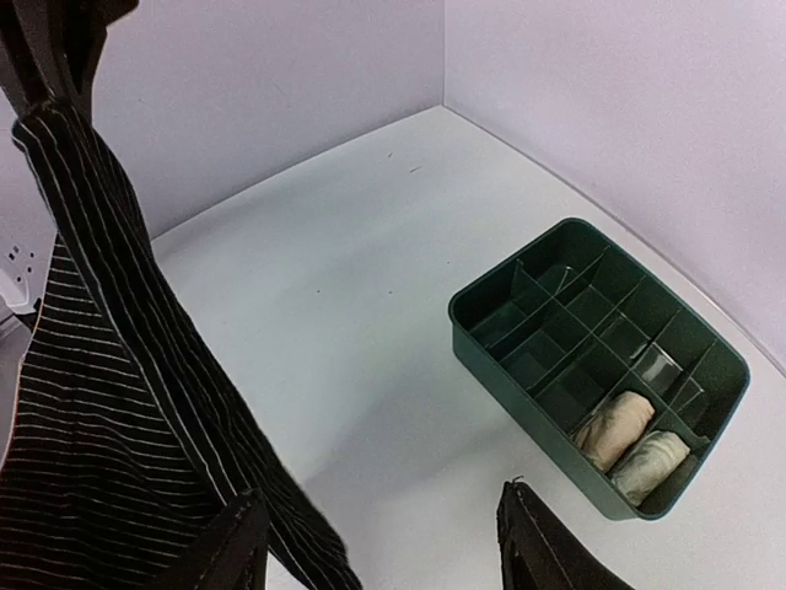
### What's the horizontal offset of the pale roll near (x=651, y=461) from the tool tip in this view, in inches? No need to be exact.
I'd say 11 in to the right.

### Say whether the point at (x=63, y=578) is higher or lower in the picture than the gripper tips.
In the picture, the point at (x=63, y=578) appears lower than the gripper tips.

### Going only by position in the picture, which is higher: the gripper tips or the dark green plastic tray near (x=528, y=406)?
The dark green plastic tray near (x=528, y=406) is higher in the picture.

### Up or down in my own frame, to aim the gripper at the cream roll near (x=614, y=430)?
Go down.

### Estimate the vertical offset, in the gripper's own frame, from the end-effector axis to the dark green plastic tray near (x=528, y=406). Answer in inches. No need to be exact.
Shift 7 in down.

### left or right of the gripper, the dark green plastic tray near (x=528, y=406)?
That's right.

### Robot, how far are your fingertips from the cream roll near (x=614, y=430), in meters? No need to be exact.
About 0.37 m.

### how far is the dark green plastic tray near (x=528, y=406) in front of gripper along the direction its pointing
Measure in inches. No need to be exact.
9 in forward.

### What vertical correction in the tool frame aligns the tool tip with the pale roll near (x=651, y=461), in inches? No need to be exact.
Move 8 in down.

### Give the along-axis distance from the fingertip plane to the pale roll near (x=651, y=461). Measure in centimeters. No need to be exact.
17 cm along the approach axis.

